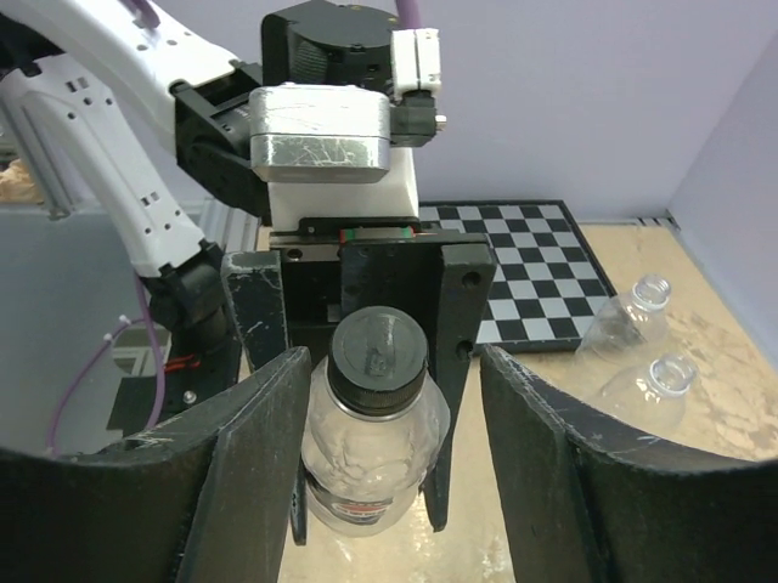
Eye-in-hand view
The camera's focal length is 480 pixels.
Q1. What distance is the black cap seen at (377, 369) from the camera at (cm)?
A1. 14

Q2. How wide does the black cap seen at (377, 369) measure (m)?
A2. 0.03

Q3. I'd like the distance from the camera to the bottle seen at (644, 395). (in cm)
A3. 38

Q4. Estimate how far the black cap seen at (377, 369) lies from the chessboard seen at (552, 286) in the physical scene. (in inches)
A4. 23

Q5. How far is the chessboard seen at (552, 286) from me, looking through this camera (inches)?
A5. 27

